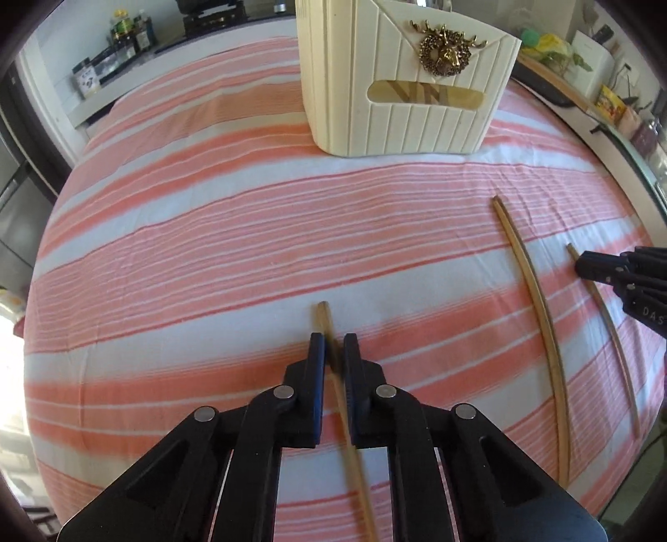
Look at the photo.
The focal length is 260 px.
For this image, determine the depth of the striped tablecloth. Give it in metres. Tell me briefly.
Somewhere near 0.144 m.
